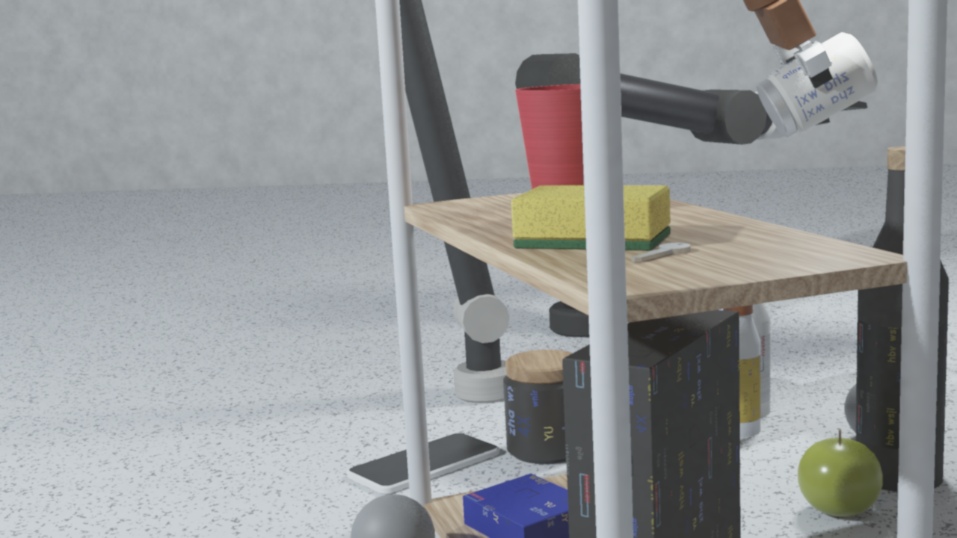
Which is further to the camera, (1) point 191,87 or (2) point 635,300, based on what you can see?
(1) point 191,87

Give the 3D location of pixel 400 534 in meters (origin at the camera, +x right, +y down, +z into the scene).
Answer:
(-0.059, 0.202, 0.865)

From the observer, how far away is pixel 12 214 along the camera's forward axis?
10.358 feet

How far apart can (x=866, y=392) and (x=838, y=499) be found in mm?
120

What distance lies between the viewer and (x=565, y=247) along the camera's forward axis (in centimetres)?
72.8

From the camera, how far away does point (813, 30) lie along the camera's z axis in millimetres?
1299

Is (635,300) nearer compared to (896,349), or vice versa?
(635,300)

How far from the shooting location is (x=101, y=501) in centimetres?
108.7

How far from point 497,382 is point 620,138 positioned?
777 mm

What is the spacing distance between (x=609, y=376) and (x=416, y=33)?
73.5 centimetres

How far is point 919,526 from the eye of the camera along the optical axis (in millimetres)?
664

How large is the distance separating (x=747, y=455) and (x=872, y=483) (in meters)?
0.18

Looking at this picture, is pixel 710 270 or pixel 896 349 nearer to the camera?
pixel 710 270

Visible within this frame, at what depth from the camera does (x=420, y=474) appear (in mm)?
1003

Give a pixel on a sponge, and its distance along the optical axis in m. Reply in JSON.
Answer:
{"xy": [565, 217], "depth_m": 0.724}

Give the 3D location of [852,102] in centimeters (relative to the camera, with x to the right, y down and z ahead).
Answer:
(44.2, -19.7, 134.7)

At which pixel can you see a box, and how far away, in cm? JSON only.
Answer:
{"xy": [519, 509], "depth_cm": 92.3}

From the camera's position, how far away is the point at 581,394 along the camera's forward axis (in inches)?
28.34

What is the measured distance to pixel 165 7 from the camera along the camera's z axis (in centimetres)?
344.0
